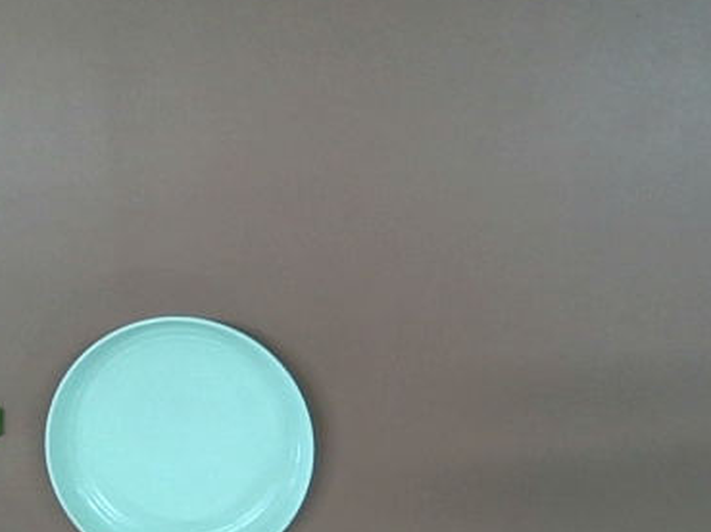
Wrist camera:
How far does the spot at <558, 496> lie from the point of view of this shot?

About 57.5 centimetres

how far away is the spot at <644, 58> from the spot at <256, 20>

About 27.2 centimetres

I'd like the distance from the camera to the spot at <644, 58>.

About 56.3 centimetres

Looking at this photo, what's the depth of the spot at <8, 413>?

About 53.5 centimetres

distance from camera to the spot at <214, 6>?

About 53.4 centimetres

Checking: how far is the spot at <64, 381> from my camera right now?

About 51.0 centimetres

